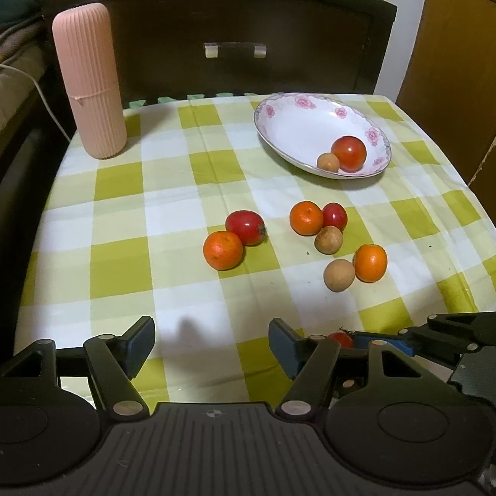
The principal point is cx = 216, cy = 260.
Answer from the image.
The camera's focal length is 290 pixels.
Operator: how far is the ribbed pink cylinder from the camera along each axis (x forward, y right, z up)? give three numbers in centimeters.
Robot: 17.3, -11.8, 20.4
